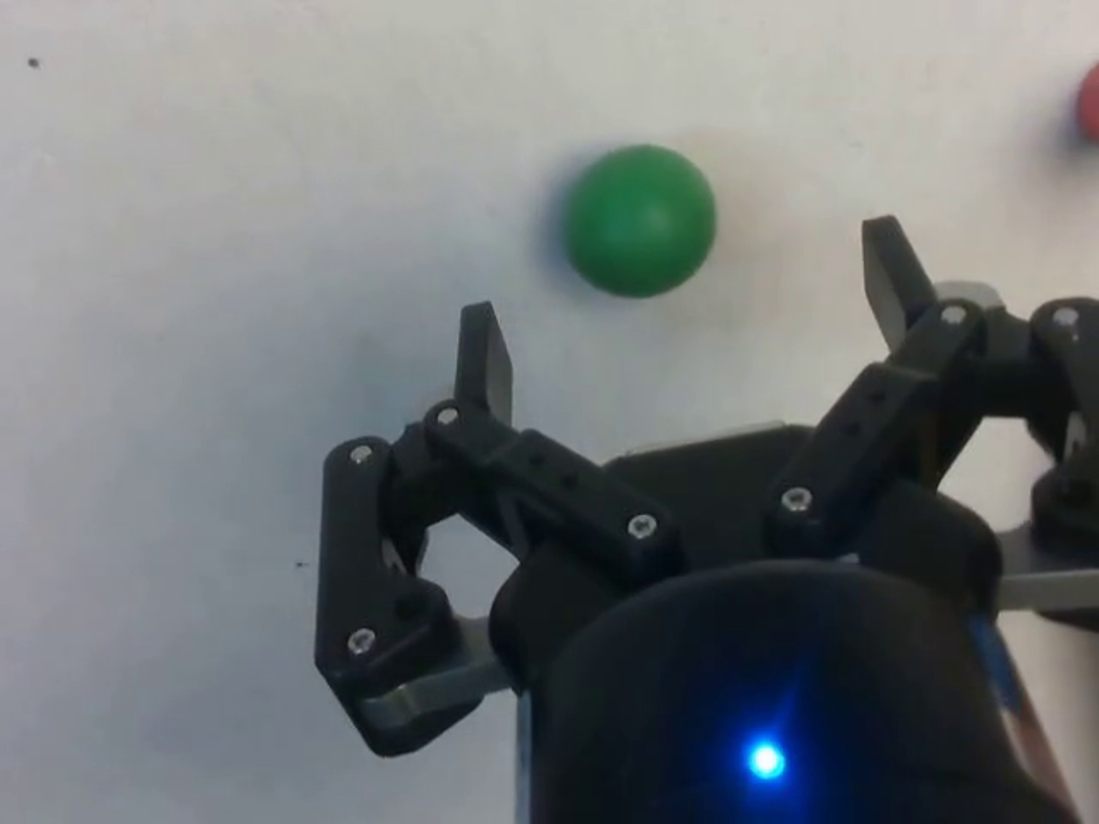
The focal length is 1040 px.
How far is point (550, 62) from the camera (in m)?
0.30
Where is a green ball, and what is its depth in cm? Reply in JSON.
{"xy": [639, 213], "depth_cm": 28.0}
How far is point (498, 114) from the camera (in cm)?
30.5
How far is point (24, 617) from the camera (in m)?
0.39
